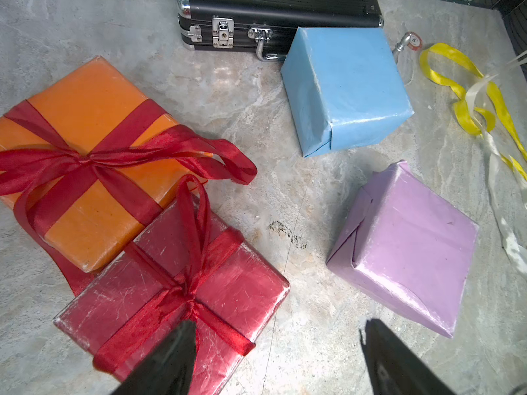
Input: Bucketing x into two bins where bin 0 is the right half, which does the part of the orange gift box near (80, 102) fall in, column 1 or column 0?
Output: Column 1
Input: Moving sideways at a steady speed, the orange gift box near (80, 102) would exit the picture quickest by heading which way, right or left?
Output: Left
